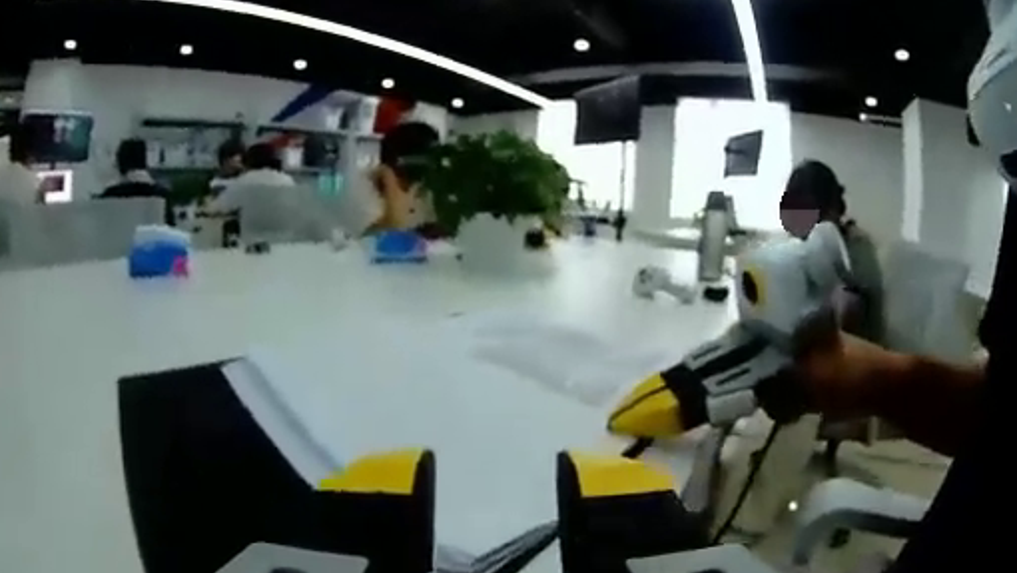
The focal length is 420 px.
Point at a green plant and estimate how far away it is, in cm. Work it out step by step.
Location: (497, 176)
Edge pixels: (424, 188), (565, 171)
Apparent size = √((565 - 424)² + (188 - 171)²) = 142 px
Actual size ≈ 29.5 cm
Distance from the camera = focal length × actual size / apparent size = 420 × 29.5 / 142 = 87.3 cm
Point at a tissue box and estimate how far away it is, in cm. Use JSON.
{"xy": [160, 248], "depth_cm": 62.5}
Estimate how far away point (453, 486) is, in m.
0.21
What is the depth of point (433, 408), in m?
0.30
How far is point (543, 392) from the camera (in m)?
0.33
